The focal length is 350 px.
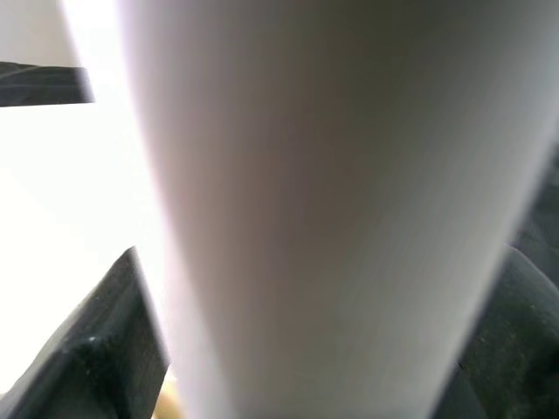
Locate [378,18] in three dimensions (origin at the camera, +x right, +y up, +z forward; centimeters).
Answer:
(1.0, 1.9, 3.6)

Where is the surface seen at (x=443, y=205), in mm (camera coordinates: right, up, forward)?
(21, 0, 46)

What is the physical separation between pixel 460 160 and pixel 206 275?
0.039 meters

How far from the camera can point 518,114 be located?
58mm

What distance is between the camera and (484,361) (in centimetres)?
6.3

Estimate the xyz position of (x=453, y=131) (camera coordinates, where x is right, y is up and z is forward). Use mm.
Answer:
(21, 9, 42)

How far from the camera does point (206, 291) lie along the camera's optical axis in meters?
0.056

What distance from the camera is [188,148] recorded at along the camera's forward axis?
4.8cm

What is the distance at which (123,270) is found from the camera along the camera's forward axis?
0.062m

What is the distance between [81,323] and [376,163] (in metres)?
0.050

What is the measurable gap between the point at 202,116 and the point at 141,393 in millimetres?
51

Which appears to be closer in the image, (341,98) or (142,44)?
(341,98)

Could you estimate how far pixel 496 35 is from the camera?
43 mm

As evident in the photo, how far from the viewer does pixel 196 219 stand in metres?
0.051

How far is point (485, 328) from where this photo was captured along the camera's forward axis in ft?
0.205

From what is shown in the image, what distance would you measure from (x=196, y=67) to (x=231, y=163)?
1.4 centimetres

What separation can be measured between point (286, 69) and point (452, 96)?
0.019 m

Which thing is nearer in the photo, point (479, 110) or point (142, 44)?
point (479, 110)

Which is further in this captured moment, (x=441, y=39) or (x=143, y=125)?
(x=143, y=125)

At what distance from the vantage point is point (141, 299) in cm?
6.1

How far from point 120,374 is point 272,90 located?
51 mm
